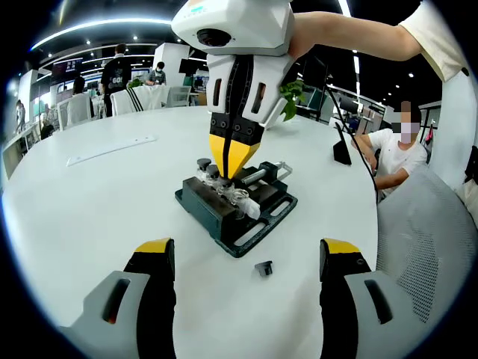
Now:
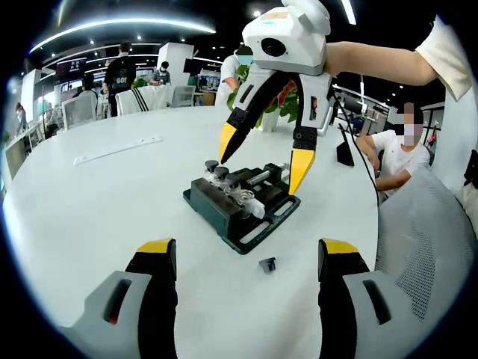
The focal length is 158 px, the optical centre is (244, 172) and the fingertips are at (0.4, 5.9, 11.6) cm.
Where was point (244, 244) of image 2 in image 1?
[239, 246]
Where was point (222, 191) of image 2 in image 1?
[215, 191]
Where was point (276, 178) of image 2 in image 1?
[272, 177]
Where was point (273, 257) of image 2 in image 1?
[270, 261]
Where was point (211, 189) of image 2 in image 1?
[204, 189]
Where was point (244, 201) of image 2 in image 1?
[238, 201]
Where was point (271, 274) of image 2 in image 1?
[268, 278]
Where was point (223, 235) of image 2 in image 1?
[216, 238]
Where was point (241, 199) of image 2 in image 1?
[235, 199]
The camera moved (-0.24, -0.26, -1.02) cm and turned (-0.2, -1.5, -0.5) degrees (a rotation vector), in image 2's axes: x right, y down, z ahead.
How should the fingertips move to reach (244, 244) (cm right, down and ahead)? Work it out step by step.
In image 1: (239, 246)
Lens distortion: small
Corrected for the turn = (239, 246) rotated by (0.2, 1.5, 0.5) degrees = (243, 245)
Disparity in x = 243 − 244 = -1 px, too small to triangulate
Depth ≈ 18.0 cm
Right of the camera ≈ 0.0 cm
Down from the camera ≈ 8.7 cm
From the fingertips = (right, down, depth) − fingertips = (0.0, 8.7, 18.0) − (0.4, 5.9, 11.6) = (-0.4, 2.8, 6.4) cm
Between the fingers? no
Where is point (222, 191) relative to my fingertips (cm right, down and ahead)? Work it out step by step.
In image 1: (215, 191)
Lens distortion: small
Corrected for the turn = (215, 191) rotated by (0.2, 1.5, 0.5) degrees = (219, 190)
Disparity in x = 219 − 222 = -3 px, too small to triangulate
Depth ≈ 19.9 cm
Right of the camera = (x − centre x) × depth / focal length = (222 − 244) × 19.9 / 158 = -2.8 cm
Down from the camera = (y − centre y) × depth / focal length = (191 − 172) × 19.9 / 158 = 2.4 cm
From the fingertips = (right, down, depth) − fingertips = (-2.8, 2.4, 19.9) − (0.4, 5.9, 11.6) = (-3.2, -3.5, 8.3) cm
Between the fingers? no
